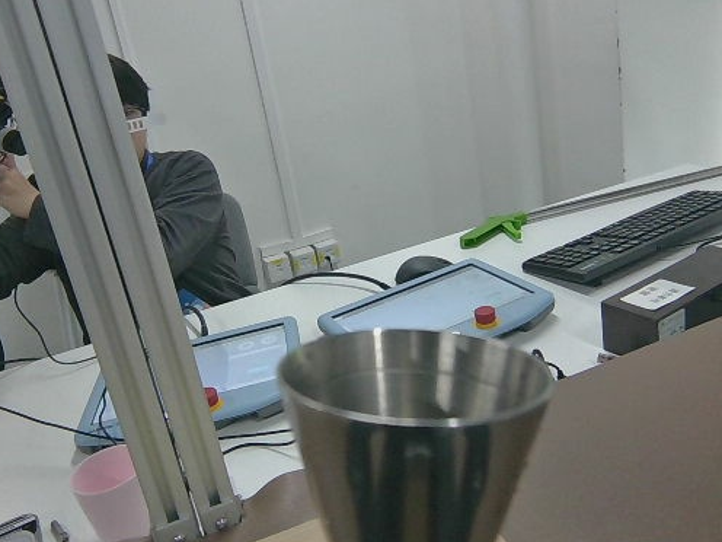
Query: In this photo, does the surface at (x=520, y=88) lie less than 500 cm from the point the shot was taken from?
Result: Yep.
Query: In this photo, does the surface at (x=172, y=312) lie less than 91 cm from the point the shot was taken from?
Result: Yep.
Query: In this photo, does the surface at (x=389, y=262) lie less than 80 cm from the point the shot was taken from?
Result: Nope.
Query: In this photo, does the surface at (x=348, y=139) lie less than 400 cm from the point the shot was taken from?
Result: Yep.
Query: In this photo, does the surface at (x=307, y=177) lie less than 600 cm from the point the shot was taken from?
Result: Yep.
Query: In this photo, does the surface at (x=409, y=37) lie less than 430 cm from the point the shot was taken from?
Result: Yep.
